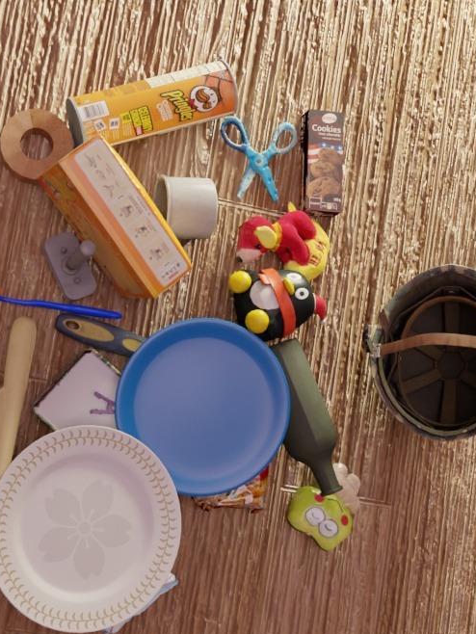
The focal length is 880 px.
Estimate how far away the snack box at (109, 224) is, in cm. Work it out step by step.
Endpoints: (68, 153), (167, 289)
Actual size ≈ 20.8 cm
Size in pixels = √((167 − 68)² + (289 − 153)²) = 168 px
Depth = focal length × actual size / size in pixels = 880 × 20.8 / 168 = 109.0 cm
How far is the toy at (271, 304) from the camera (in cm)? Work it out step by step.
Endpoints: (233, 304), (326, 304)
Actual size ≈ 12.2 cm
Size in pixels = 326 − 233 = 93 px
Depth = focal length × actual size / size in pixels = 880 × 12.2 / 93 = 115.4 cm
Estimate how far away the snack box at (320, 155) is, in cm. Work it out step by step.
Endpoints: (322, 109), (322, 213)
Actual size ≈ 14.5 cm
Size in pixels = 213 − 109 = 104 px
Depth = focal length × actual size / size in pixels = 880 × 14.5 / 104 = 122.7 cm
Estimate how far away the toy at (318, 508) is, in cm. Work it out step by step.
Endpoints: (355, 474), (303, 533)
Actual size ≈ 10.5 cm
Size in pixels = √((355 − 303)² + (533 − 474)²) = 79 px
Depth = focal length × actual size / size in pixels = 880 × 10.5 / 79 = 117.0 cm
